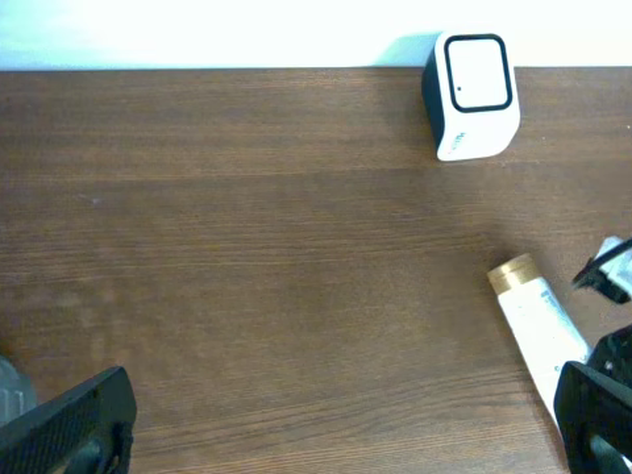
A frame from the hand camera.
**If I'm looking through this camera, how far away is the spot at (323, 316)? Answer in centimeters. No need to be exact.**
The depth is 43 cm.

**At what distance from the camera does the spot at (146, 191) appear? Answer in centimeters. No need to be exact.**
Estimated at 46 cm.

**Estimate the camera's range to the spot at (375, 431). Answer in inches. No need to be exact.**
I'd say 15 in.

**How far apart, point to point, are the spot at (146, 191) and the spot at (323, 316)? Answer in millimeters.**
It's about 227 mm.

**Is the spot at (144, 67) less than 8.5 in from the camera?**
no

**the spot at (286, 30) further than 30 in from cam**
no

